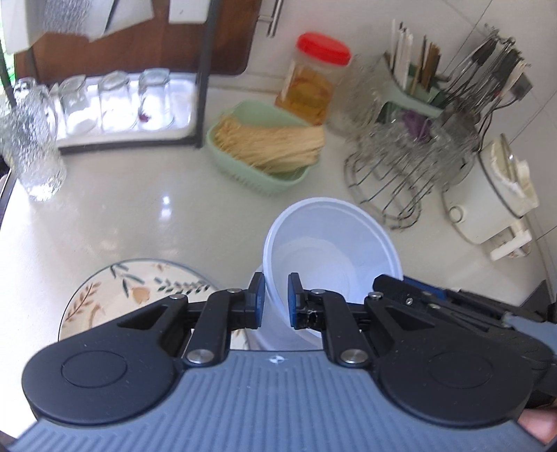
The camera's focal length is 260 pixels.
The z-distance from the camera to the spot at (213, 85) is 45.1 centimetres.
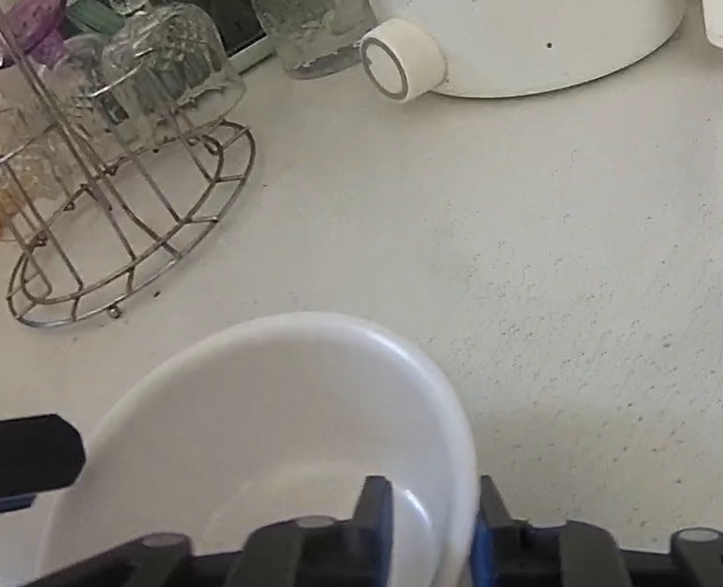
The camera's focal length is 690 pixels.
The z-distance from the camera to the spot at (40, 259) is 39.4 centimetres.
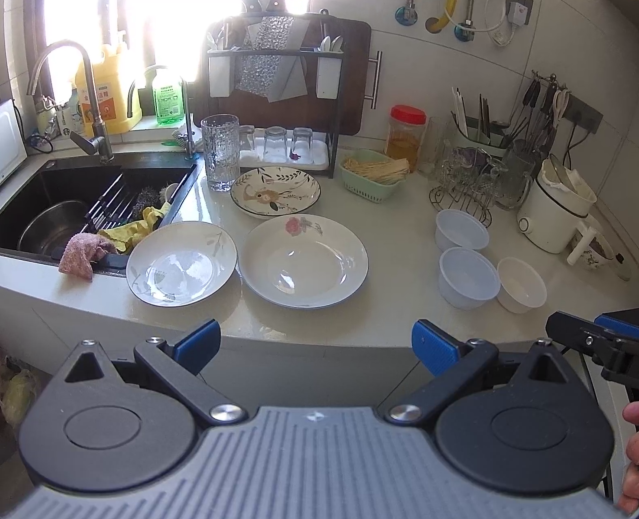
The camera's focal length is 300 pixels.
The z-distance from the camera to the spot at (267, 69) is 52.0 centimetres.
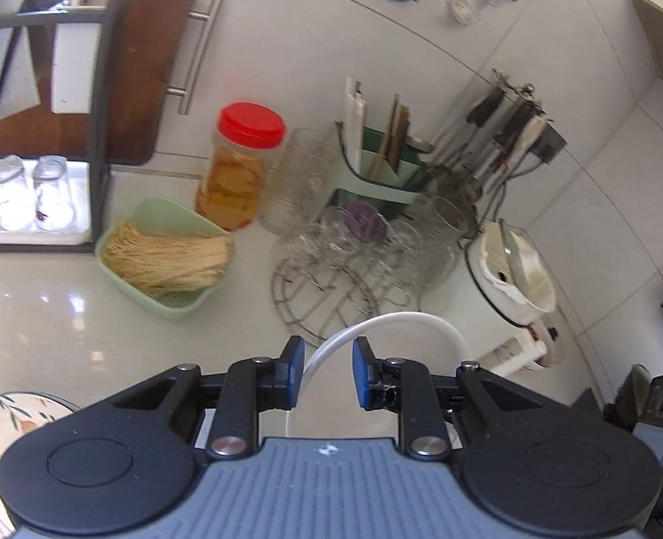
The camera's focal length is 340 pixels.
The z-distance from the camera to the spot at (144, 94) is 31.4 centimetres.
